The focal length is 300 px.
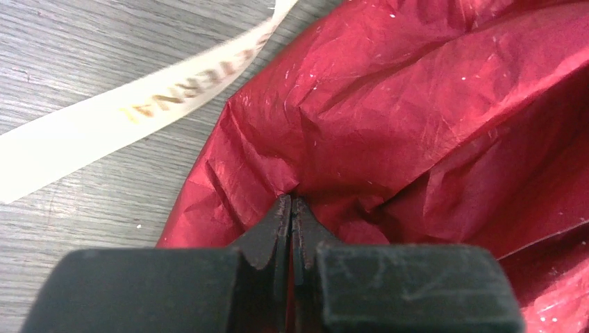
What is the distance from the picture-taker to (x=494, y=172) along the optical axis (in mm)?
101

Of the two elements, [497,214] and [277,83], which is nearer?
[497,214]

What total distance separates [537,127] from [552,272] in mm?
45

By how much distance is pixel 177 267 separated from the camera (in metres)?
0.033

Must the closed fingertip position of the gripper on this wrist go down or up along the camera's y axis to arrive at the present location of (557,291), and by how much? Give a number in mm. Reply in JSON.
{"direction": "down", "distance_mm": 18}

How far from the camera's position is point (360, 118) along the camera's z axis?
106mm

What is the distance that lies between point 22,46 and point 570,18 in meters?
0.186

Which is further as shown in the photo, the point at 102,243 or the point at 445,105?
the point at 102,243

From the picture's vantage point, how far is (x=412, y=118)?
0.100m

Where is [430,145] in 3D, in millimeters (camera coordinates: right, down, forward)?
(45, -8, 98)

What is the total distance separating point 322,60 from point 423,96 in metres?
0.042

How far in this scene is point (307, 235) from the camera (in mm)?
93

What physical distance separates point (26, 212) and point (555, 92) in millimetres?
200

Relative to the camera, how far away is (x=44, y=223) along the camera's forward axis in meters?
0.126

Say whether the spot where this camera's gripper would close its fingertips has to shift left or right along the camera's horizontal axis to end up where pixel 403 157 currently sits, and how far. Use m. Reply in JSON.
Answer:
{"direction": "right", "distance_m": 0.040}

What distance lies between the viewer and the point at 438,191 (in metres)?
0.105

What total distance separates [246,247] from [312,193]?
0.054 meters

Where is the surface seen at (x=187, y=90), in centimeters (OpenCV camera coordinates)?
(-4.7, -3.5, 13.3)

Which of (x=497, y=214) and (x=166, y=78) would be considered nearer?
(x=497, y=214)

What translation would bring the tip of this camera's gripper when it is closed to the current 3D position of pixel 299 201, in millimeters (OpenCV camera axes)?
(5, -3, -17)

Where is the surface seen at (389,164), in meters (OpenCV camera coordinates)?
(0.034, -0.002, 0.106)

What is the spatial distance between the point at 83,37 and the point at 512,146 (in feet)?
0.536

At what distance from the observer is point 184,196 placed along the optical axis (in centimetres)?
13.0

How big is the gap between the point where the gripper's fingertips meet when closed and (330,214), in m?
0.027

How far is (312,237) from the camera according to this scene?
9.1 centimetres
